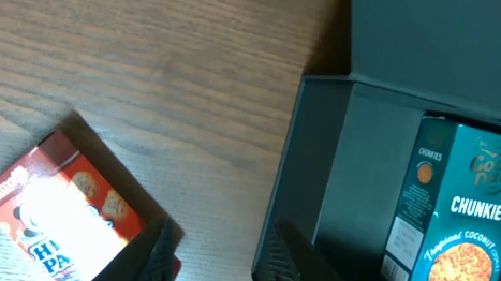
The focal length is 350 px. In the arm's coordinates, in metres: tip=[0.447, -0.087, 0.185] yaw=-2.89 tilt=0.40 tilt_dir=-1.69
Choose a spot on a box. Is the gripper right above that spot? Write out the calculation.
Box: pixel (470, 168)
Spot straight below the gripper: (182, 131)
Gap right in the picture ≈ 0.222 m
Gap up in the picture ≈ -0.025 m
Picture right, in the arm's axes = (cos(yaw), sin(yaw)) = (cos(-2.89), sin(-2.89)) = (-0.969, -0.249)
Picture up, in the arm's axes = (-sin(yaw), cos(yaw)) = (0.249, -0.969)
Move = gap right * picture right + gap up * picture up = 0.222 * (-0.969, -0.249) + (-0.025) * (0.249, -0.969) = (-0.221, -0.031) m
Target = tip + move = (0.447, -0.087) + (-0.221, -0.031) = (0.226, -0.118) m
Length of the move = sqrt((-0.221)^2 + (-0.031)^2) = 0.223 m
Lined up (within 0.02 m)? 0.223 >= 0.02, so no
